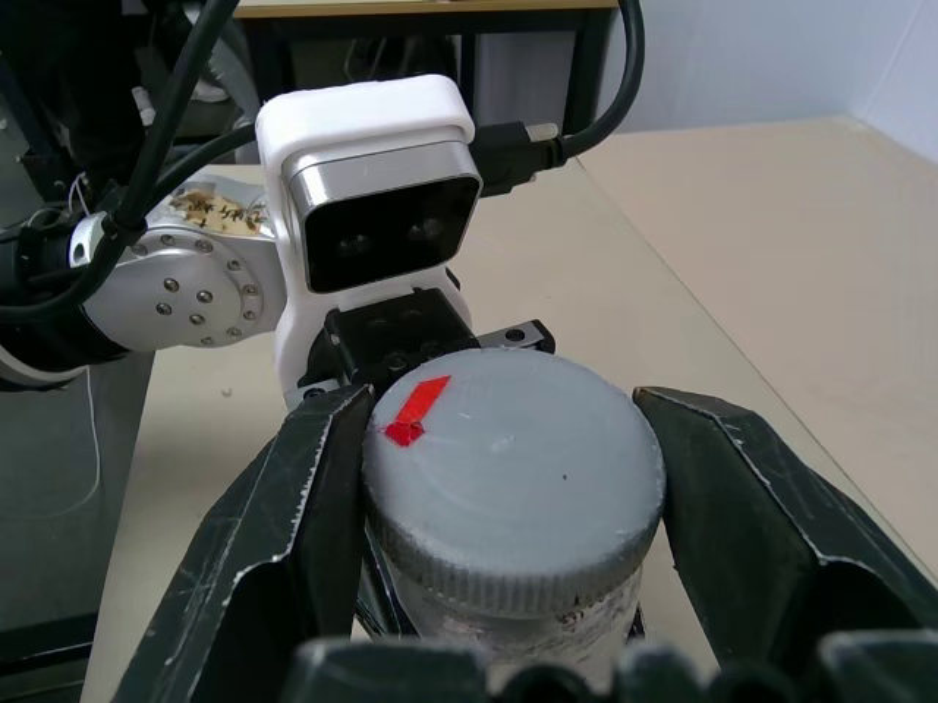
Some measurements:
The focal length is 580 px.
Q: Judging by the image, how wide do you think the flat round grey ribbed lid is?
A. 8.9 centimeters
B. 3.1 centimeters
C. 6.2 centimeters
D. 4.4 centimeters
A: D
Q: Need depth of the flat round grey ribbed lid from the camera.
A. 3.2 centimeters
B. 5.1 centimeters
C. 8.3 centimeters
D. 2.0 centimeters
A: C
